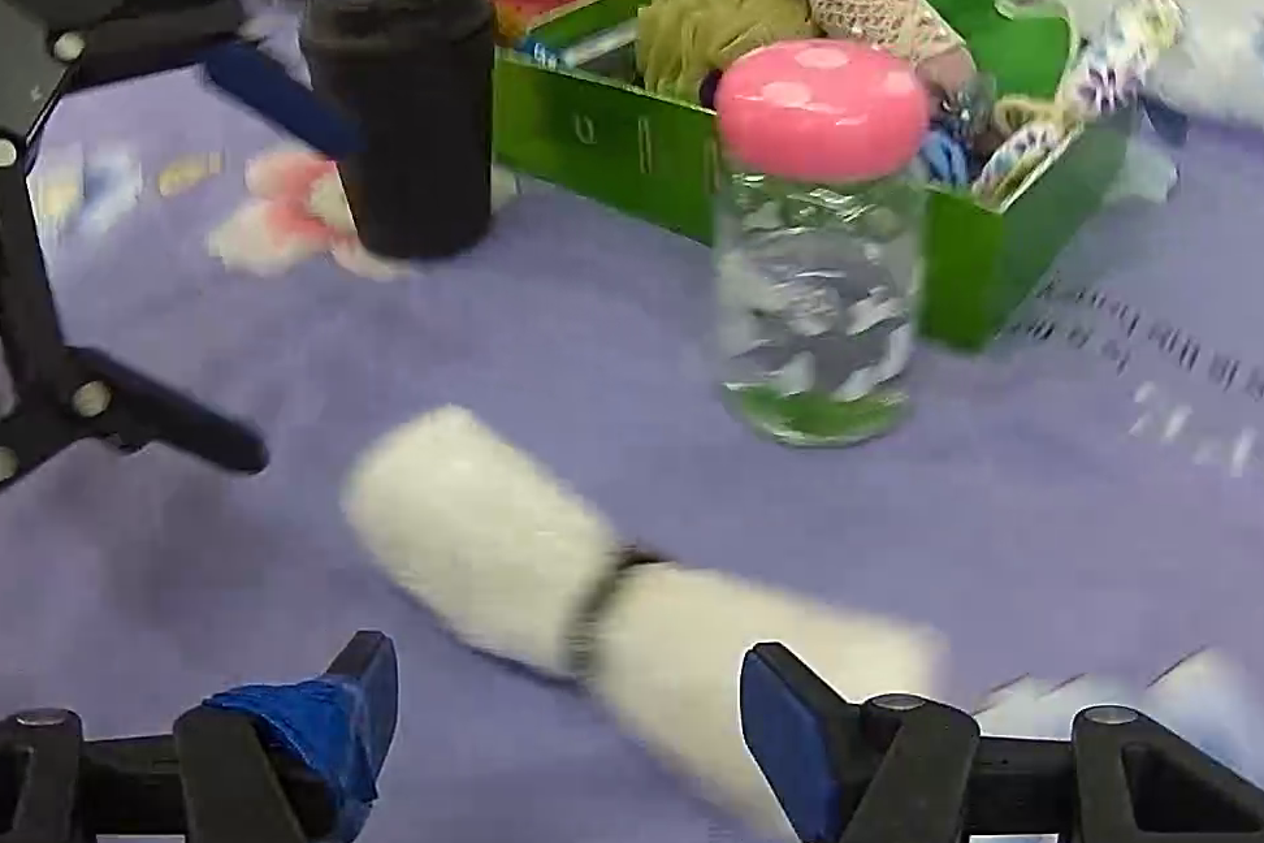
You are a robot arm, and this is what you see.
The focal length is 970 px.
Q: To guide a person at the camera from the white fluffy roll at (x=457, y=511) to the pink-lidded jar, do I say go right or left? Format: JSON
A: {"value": "right"}
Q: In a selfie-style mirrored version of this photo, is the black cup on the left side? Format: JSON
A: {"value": "no"}
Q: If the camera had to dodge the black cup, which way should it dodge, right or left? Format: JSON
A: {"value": "right"}
